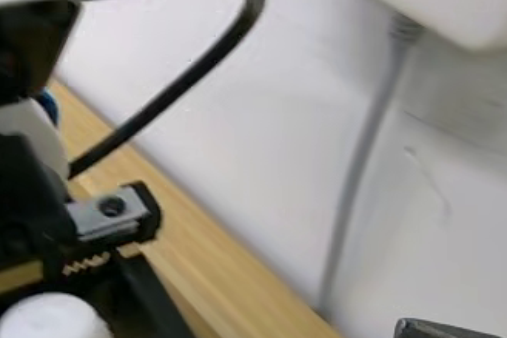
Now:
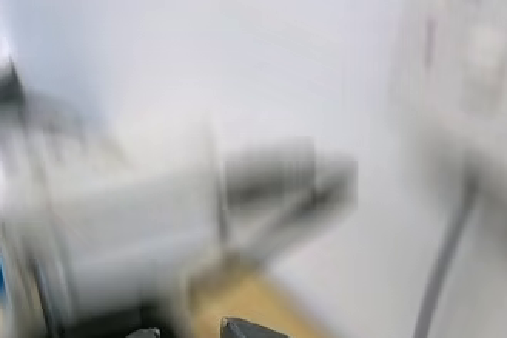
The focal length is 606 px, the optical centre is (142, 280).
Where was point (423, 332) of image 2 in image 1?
[342, 225]
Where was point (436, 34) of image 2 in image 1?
out of view
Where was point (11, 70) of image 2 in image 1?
out of view
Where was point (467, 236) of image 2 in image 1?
[393, 109]
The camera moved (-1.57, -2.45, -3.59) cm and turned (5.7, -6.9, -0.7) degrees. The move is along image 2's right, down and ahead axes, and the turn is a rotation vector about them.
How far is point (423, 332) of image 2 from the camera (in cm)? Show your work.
Same point in image 1: (342, 225)
Lens distortion: small
Without the rotation = (342, 225) rotated by (-5.7, 6.9, 0.7) degrees = (426, 287)
Parallax in y = 287 − 332 = -45 px
Pixels from centre = 287 − 280 = 7 px
Depth = (focal length × move down − pixels from centre × move ahead) / parallax = (606 × (-2.45) − 7 × (-3.59)) / (-45) = (-1484.7 − (-25.13)) / (-45) = -1459.57 / (-45) = 32.4 cm
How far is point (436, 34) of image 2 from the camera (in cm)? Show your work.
Same point in image 1: out of view, so can't triangulate
Depth ≈ 21.8 cm
